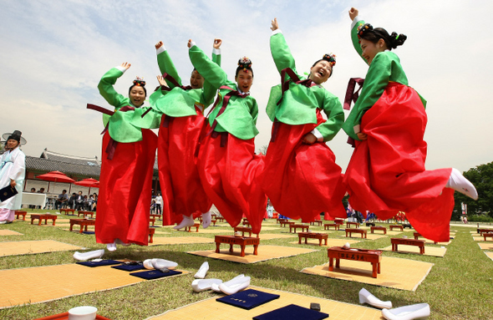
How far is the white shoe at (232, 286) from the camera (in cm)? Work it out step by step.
Edges: (220, 290), (250, 278)
Actual span parallel to the image plane ~ 31.5 cm
Span in pixels = sqrt((250 - 220)**2 + (290 - 278)**2) = 32 px
Focal length ~ 300 px
Depth = focal length * actual span / span in pixels = 300 * 31.5 / 32 = 295.3 cm
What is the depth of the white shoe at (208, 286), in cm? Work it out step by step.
Edges: (191, 283), (222, 282)
Actual span parallel to the image plane ~ 29.6 cm
Span in pixels = sqrt((222 - 191)**2 + (283 - 282)**2) = 31 px
Depth = focal length * actual span / span in pixels = 300 * 29.6 / 31 = 286.5 cm
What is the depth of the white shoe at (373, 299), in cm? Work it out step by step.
Edges: (358, 292), (391, 308)
Actual span parallel to the image plane ~ 32.4 cm
Span in pixels = sqrt((391 - 358)**2 + (308 - 292)**2) = 37 px
Depth = focal length * actual span / span in pixels = 300 * 32.4 / 37 = 262.7 cm
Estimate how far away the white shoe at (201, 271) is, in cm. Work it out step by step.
Edges: (207, 261), (195, 278)
Actual span parallel to the image plane ~ 23.6 cm
Span in pixels = sqrt((207 - 195)**2 + (278 - 261)**2) = 21 px
Depth = focal length * actual span / span in pixels = 300 * 23.6 / 21 = 337.1 cm
